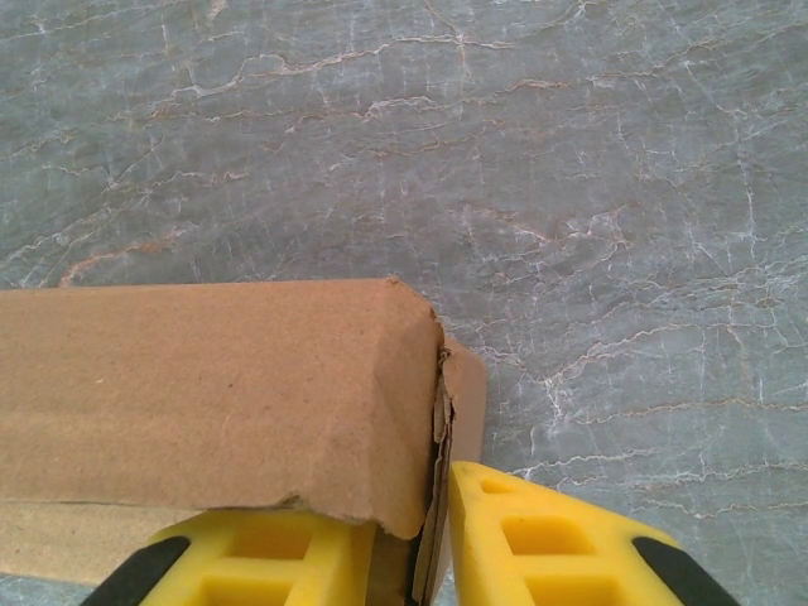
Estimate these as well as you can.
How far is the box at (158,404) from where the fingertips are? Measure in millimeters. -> 47 millimeters
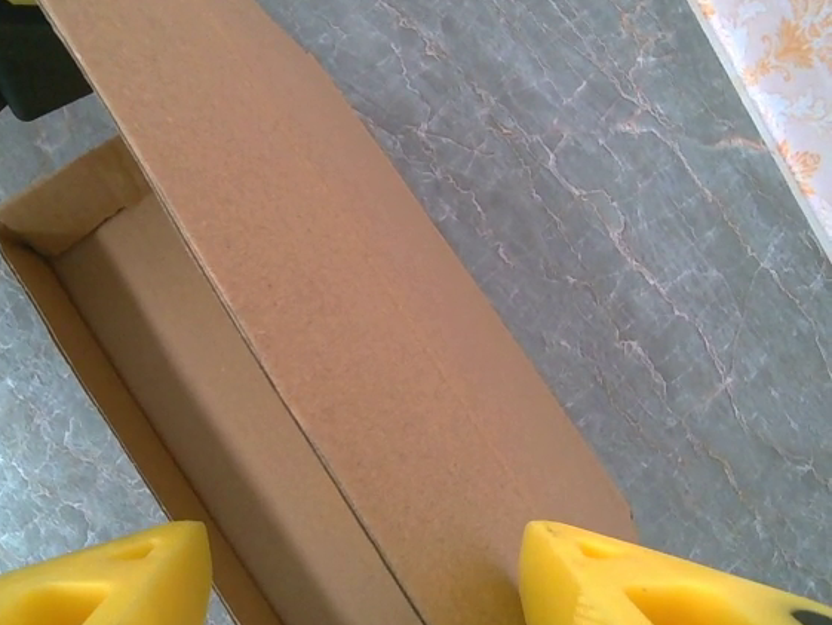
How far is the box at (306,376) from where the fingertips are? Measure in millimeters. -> 30 millimeters
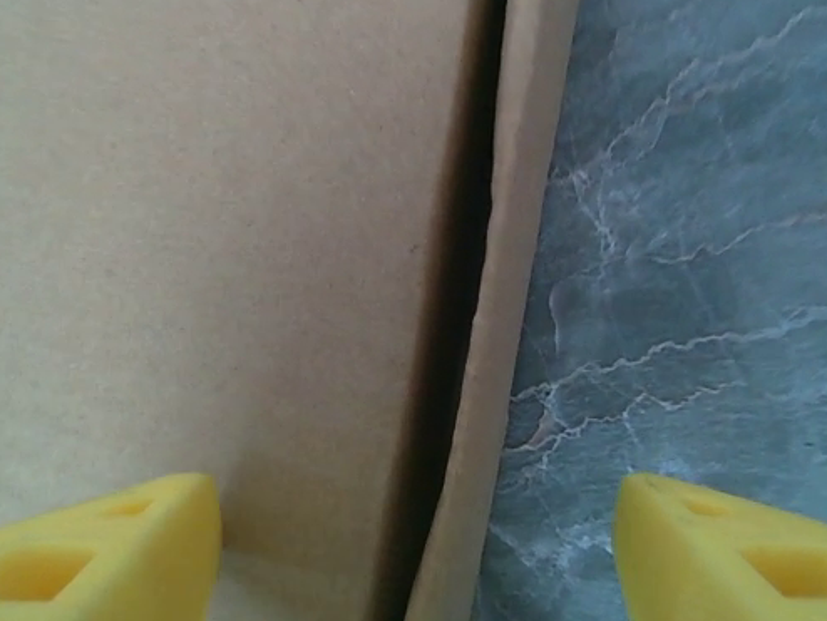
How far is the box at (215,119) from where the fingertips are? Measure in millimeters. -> 66 millimeters
